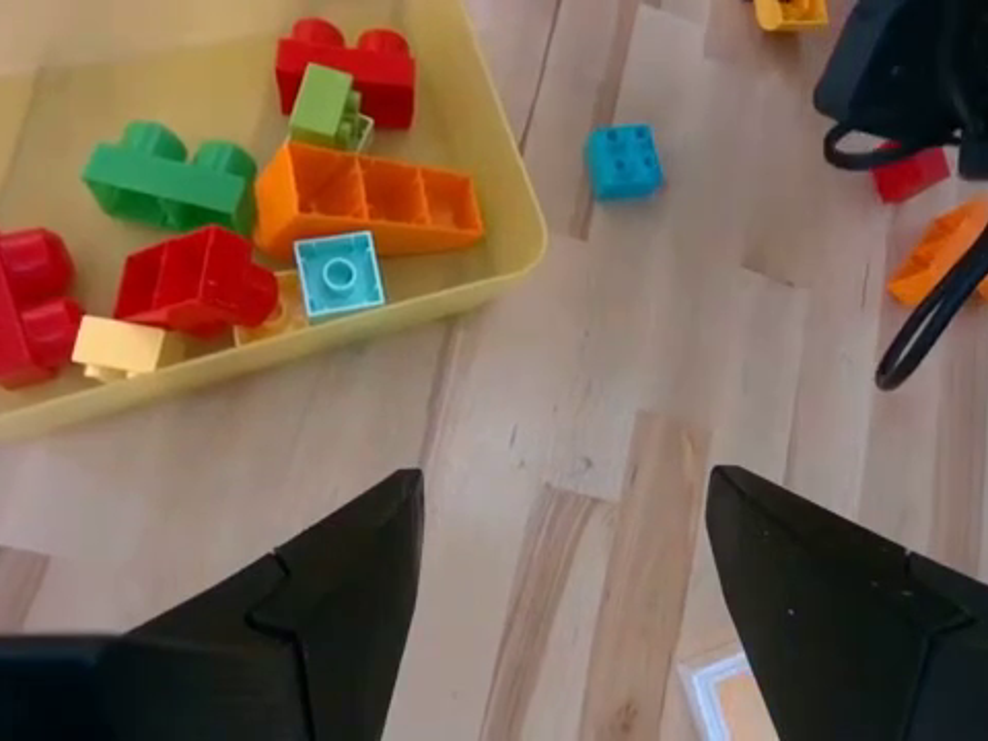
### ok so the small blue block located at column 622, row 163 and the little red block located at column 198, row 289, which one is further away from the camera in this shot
I'd go with the small blue block.

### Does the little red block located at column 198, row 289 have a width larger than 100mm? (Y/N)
N.

